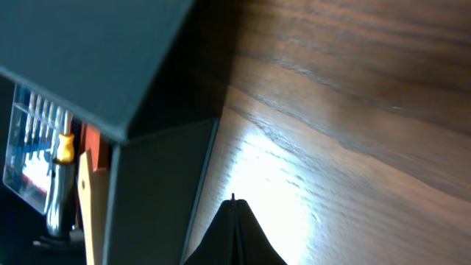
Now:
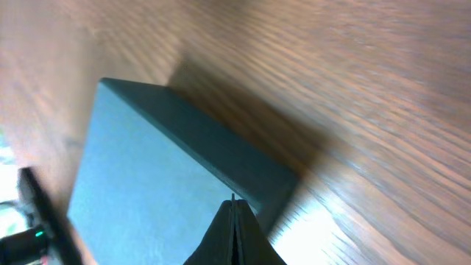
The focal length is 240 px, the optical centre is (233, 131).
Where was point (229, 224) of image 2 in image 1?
on the gripper
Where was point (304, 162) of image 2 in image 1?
[219, 76]
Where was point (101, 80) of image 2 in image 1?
out of view
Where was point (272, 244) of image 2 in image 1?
[211, 191]
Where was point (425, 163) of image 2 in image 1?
[351, 20]
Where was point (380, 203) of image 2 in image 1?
[314, 94]
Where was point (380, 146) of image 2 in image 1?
[296, 19]
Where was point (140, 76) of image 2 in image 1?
hidden
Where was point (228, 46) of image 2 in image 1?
out of view
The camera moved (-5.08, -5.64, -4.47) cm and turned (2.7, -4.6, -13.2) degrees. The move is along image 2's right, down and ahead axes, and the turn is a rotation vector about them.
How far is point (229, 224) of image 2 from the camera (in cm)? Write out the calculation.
Match in image 1: it moves with the camera, so can't triangulate
Depth by eye ≈ 7.2 cm
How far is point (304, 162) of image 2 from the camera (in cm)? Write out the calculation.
Match in image 1: (219, 76)
Lens distortion: small
Corrected for the turn = (219, 76) rotated by (-2.7, 4.6, 13.2) degrees = (250, 88)
Disparity in y = 88 − 162 = -74 px
Pixels from centre = 88 − 131 = -43 px
Depth = (focal length × move down − pixels from centre × move ahead) ÷ disparity = (240 × (-5.64) − (-43) × (-4.47)) ÷ (-74) = (-1353.6 − 192.21) ÷ (-74) = -1545.81 ÷ (-74) = 20.9 cm
